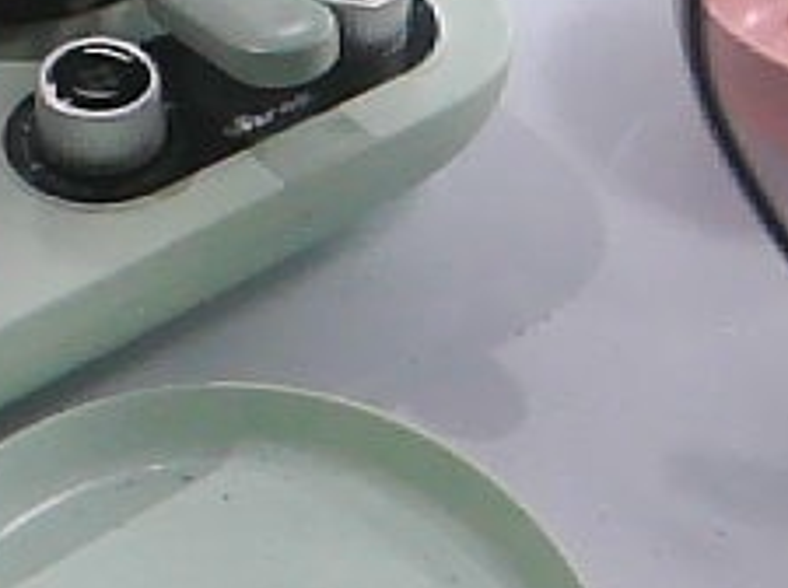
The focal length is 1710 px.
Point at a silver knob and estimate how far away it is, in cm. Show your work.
Position in the image: (99, 106)
Edges: (101, 40), (101, 176)
Size in pixels = 176 - 40 = 136 px
Actual size ≈ 3.7 cm
Distance from the camera = focal length · actual size / size in pixels = 1710 · 3.7 / 136 = 46.5 cm
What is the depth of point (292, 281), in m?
0.50
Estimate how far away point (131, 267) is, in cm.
43.0
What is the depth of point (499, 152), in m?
0.54
